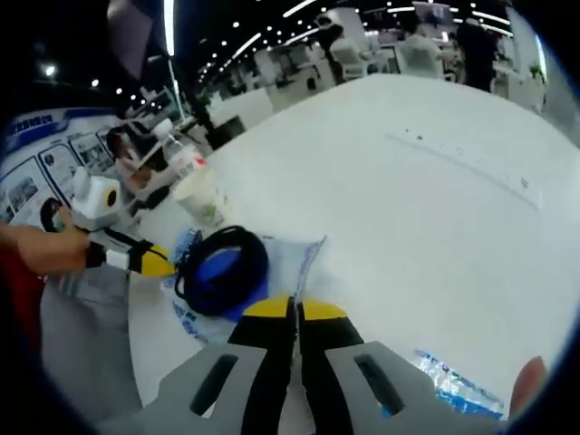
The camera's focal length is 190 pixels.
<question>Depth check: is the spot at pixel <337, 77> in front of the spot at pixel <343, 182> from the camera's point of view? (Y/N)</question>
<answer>N</answer>
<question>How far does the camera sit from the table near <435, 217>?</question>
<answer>about 160 millimetres</answer>
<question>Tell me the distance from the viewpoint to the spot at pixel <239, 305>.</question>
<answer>about 149 millimetres</answer>
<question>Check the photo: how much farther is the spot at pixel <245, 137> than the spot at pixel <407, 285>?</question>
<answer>about 429 millimetres</answer>
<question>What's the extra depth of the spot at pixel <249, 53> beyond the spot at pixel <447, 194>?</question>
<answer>about 3213 millimetres</answer>
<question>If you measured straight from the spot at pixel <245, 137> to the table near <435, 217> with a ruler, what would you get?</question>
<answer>about 558 millimetres</answer>
